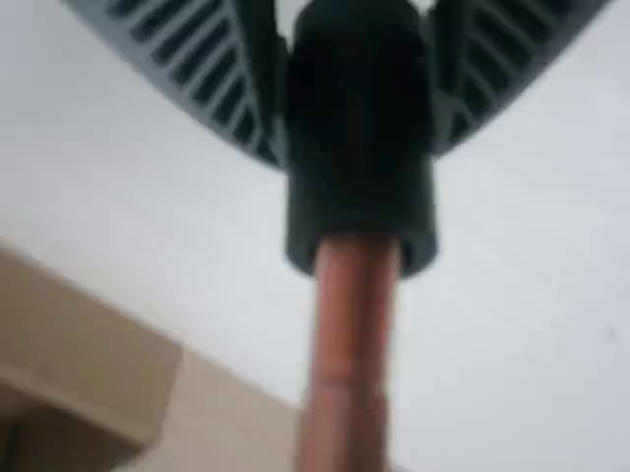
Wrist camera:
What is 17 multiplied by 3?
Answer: 17 multiplied by 3 is 51.
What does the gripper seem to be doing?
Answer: Holding or reaching for a rod-like object
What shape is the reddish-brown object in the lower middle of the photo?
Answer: Long and rod-like
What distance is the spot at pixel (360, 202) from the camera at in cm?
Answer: 7.0 cm
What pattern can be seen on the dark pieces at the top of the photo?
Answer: Parallel ridges or slats
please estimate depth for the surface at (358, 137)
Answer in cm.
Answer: 7.2 cm
